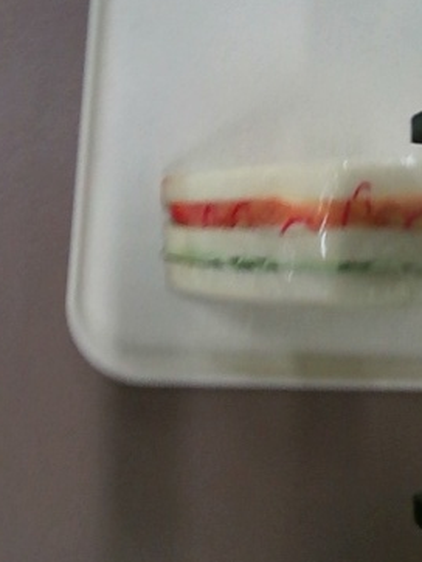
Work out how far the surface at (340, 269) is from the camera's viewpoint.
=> Roughly 8.7 inches.
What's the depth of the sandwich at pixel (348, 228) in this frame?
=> Roughly 8.5 inches.
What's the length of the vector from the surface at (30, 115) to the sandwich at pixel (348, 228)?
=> Roughly 5.4 inches.
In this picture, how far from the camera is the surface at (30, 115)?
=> Roughly 9.7 inches.
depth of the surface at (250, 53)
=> Roughly 10.4 inches.
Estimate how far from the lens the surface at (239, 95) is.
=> Roughly 10.4 inches.
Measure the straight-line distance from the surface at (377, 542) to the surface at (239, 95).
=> Roughly 8.7 inches.
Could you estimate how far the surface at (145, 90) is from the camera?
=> Roughly 10.0 inches.
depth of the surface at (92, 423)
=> Roughly 10.4 inches.
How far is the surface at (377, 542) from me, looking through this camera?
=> Roughly 11.8 inches.
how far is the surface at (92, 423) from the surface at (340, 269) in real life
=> Roughly 5.0 inches.
